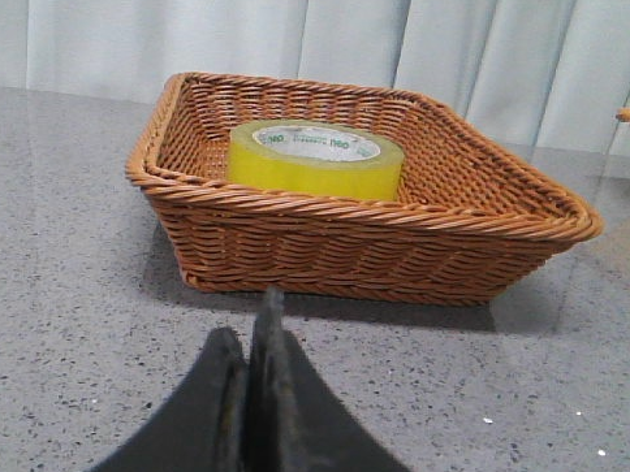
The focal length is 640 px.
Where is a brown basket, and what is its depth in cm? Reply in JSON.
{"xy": [478, 219], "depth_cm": 29.6}
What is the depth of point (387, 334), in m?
0.32
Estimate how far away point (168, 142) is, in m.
0.41
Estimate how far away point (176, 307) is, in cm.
32.1
